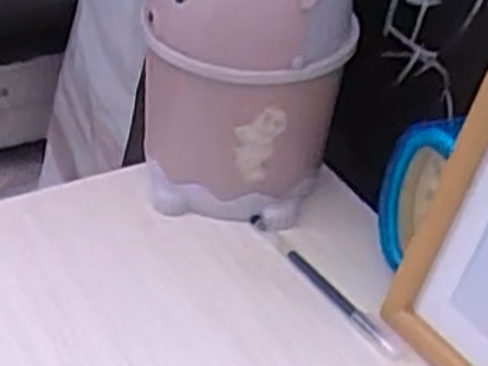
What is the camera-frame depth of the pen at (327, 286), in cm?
57.9
